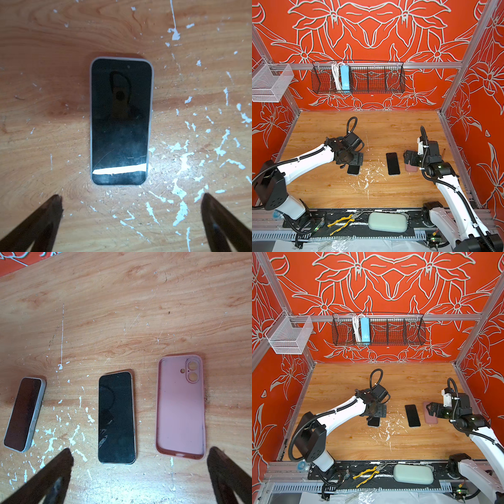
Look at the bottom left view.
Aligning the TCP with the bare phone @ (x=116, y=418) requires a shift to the left.
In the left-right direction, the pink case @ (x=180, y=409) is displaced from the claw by 0.07 m right.
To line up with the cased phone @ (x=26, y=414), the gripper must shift left.
